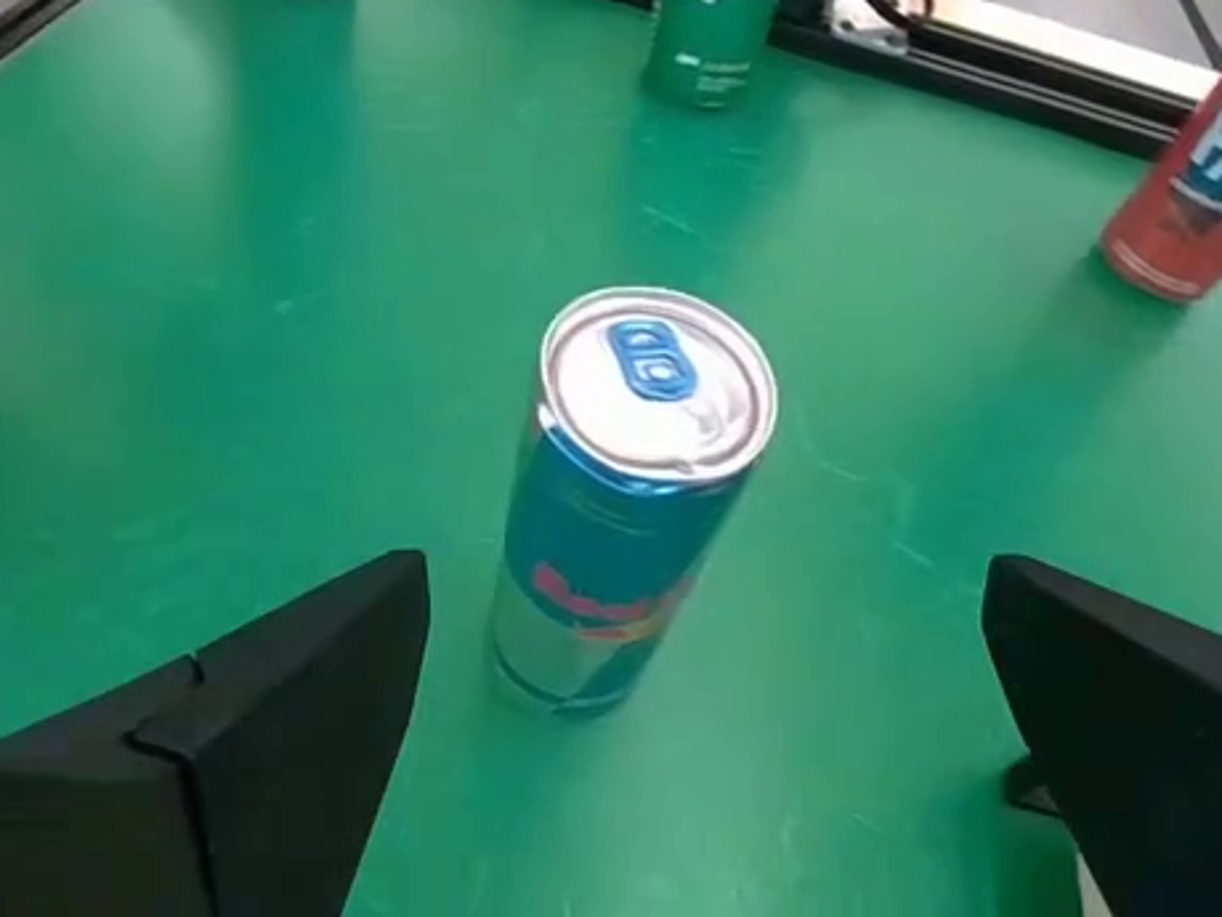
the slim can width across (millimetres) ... 48
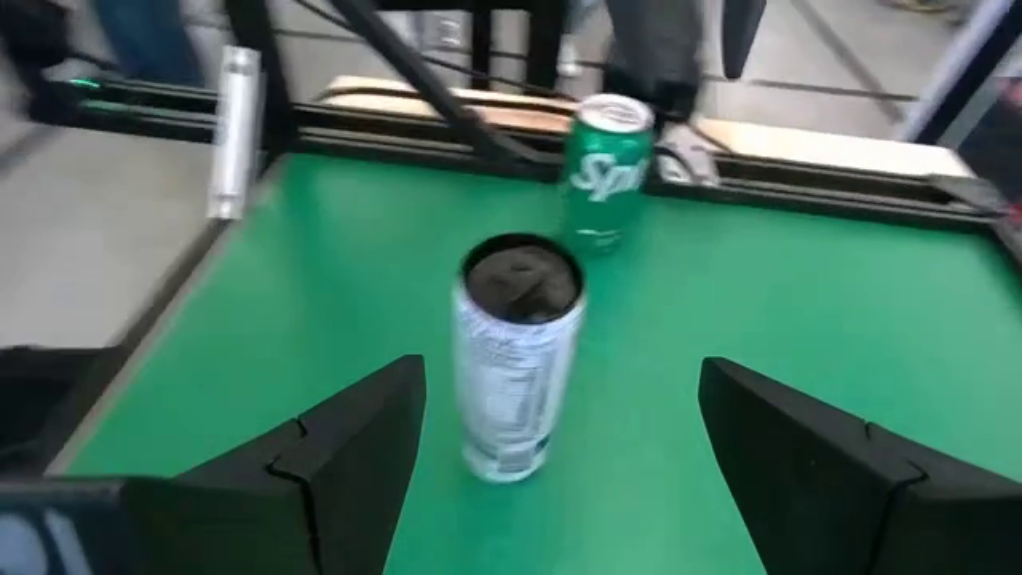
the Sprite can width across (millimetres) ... 63
